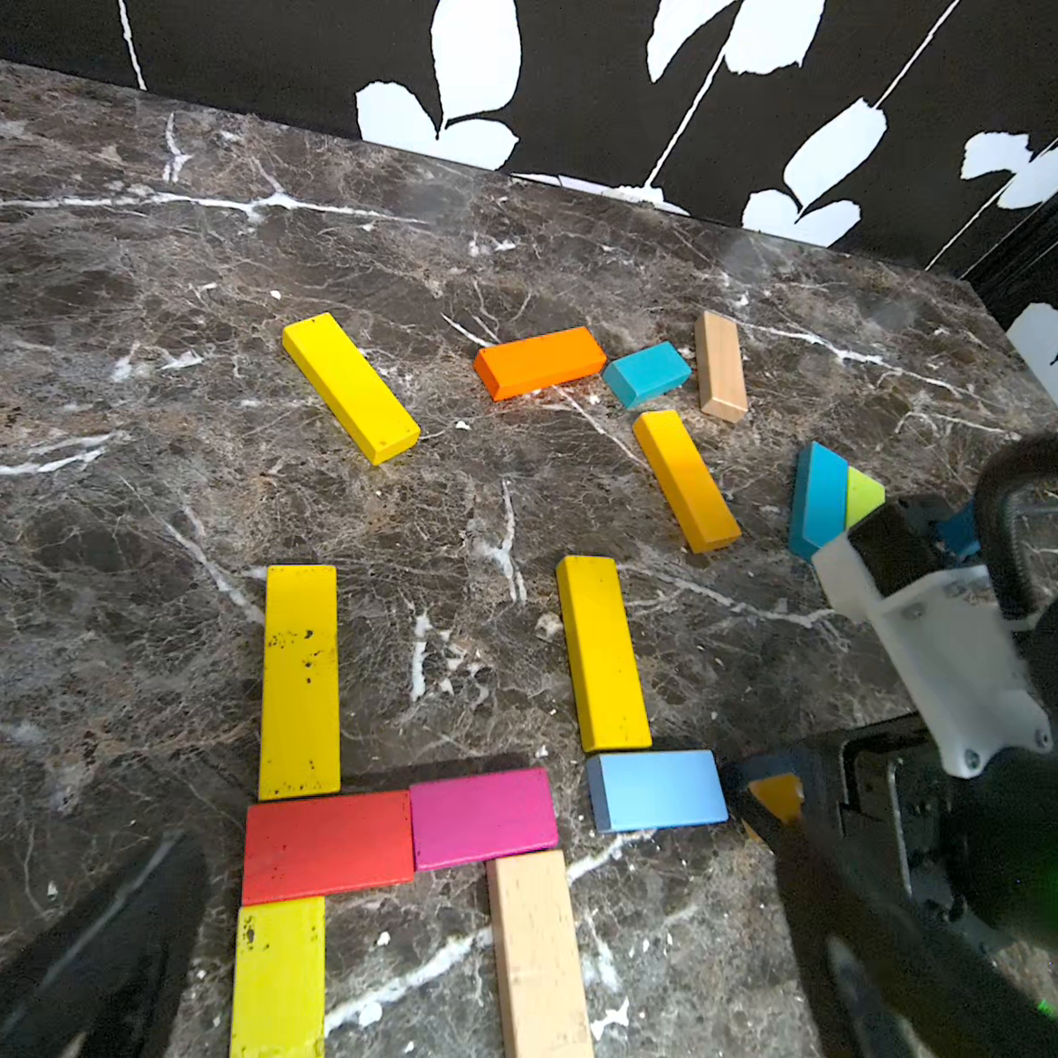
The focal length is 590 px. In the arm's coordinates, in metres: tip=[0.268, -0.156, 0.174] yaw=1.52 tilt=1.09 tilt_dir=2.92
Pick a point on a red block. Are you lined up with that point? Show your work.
Red block: pixel (324, 846)
Spot straight below the gripper: (352, 901)
Gap right in the picture ≈ -0.014 m
Gap up in the picture ≈ 0.015 m
Picture right, in the arm's axes = (cos(yaw), sin(yaw)) = (cos(1.52), sin(1.52)) = (0.051, 0.999)
Picture up, in the arm's axes = (-sin(yaw), cos(yaw)) = (-0.999, 0.051)
Move = gap right × picture right + gap up × picture up = -0.014 × (0.051, 0.999) + 0.015 × (-0.999, 0.051) = (-0.016, -0.013) m
Goal = tip + move = (0.268, -0.156) + (-0.016, -0.013) = (0.252, -0.169) m
Distance to move = √((-0.016)² + (-0.013)²) = 0.021 m
Lined up (within 0.02 m)? 0.021 ≥ 0.02, so no
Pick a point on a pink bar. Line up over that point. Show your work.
Pink bar: pixel (483, 817)
Spot straight below the gripper: (352, 901)
Gap right in the picture ≈ 0.047 m
Gap up in the picture ≈ 0.026 m
Picture right, in the arm's axes = (cos(yaw), sin(yaw)) = (cos(1.52), sin(1.52)) = (0.051, 0.999)
Picture up, in the arm's axes = (-sin(yaw), cos(yaw)) = (-0.999, 0.051)
Move = gap right × picture right + gap up × picture up = 0.047 × (0.051, 0.999) + 0.026 × (-0.999, 0.051) = (-0.024, 0.048) m
Goal = tip + move = (0.268, -0.156) + (-0.024, 0.048) = (0.244, -0.108) m
Distance to move = √((-0.024)² + 0.048²) = 0.054 m
Lined up already (within 0.02 m)? 0.054 ≥ 0.02, so no
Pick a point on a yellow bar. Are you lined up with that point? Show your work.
Yellow bar: pixel (331, 361)
Spot straight below the gripper: (352, 901)
Gap right in the picture ≈ -0.042 m
Gap up in the picture ≈ 0.236 m
Picture right, in the arm's axes = (cos(yaw), sin(yaw)) = (cos(1.52), sin(1.52)) = (0.051, 0.999)
Picture up, in the arm's axes = (-sin(yaw), cos(yaw)) = (-0.999, 0.051)
Move = gap right × picture right + gap up × picture up = -0.042 × (0.051, 0.999) + 0.236 × (-0.999, 0.051) = (-0.238, -0.030) m
Goal = tip + move = (0.268, -0.156) + (-0.238, -0.030) = (0.030, -0.186) m
Distance to move = √((-0.238)² + (-0.030)²) = 0.240 m
Lined up (within 0.02 m)? 0.240 ≥ 0.02, so no
